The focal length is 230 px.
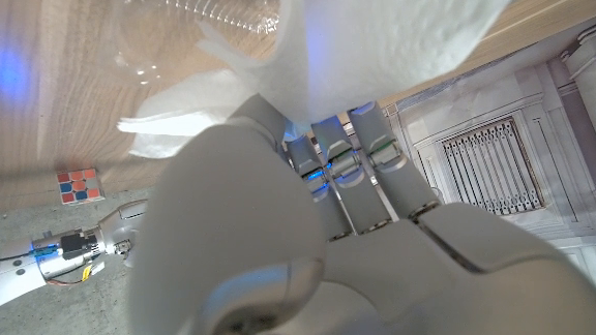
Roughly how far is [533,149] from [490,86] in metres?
0.144

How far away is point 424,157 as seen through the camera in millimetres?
575

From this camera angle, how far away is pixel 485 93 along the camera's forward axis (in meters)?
0.487

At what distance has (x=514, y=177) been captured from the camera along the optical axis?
46.4cm

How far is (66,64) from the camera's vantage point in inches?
7.26

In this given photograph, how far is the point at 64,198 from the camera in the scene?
0.426m

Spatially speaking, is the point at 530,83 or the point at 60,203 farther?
the point at 60,203

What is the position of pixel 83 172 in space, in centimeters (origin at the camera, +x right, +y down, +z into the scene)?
(-39.9, 0.9, 44.4)

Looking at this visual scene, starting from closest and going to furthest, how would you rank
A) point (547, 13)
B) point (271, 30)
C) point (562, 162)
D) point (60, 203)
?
1. point (271, 30)
2. point (547, 13)
3. point (562, 162)
4. point (60, 203)

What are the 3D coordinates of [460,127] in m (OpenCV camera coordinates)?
(0.376, -0.084, 0.520)

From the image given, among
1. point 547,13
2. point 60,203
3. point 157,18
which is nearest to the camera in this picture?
point 157,18

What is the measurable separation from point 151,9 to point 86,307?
0.870 meters

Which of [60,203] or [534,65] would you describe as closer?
[534,65]

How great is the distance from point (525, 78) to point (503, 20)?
9.06 inches

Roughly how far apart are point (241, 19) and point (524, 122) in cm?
57.0

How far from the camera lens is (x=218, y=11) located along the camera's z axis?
0.564 feet

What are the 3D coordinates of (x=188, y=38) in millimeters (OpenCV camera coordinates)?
(-87, -94, 190)

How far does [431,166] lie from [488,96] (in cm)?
17.7

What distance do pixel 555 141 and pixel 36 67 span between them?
73.4 cm

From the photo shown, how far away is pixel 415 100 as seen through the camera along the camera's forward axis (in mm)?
577

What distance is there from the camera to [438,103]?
1.788ft

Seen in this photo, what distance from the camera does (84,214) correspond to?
2.320 feet

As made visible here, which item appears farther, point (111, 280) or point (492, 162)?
point (111, 280)
